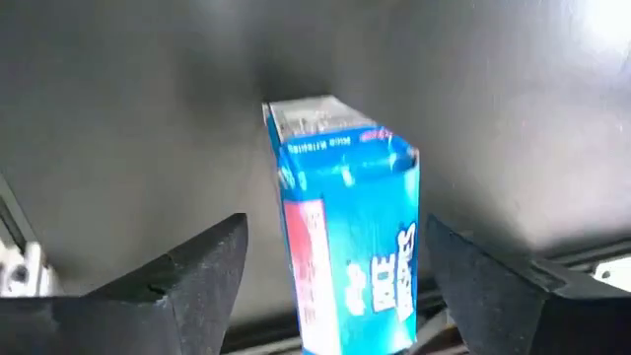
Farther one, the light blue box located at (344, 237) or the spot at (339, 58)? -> The spot at (339, 58).
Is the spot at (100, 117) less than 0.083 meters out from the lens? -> No.
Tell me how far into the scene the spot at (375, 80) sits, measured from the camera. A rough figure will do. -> 0.20 meters.
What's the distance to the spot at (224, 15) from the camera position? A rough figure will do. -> 0.17 meters.
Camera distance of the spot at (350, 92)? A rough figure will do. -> 0.20 meters.
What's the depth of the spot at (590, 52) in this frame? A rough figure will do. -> 0.22 meters.
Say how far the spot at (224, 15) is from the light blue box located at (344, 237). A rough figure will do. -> 0.15 meters.
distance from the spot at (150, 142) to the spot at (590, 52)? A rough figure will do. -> 0.29 meters.
